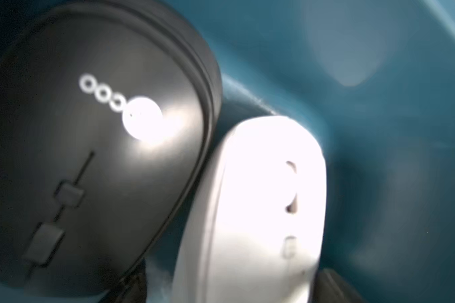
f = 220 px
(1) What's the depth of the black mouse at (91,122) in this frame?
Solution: 6.6 cm
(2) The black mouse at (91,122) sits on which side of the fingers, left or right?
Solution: left
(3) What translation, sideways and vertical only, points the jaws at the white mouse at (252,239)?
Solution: right by 0.9 cm and up by 3.0 cm
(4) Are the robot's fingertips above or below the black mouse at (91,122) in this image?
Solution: below
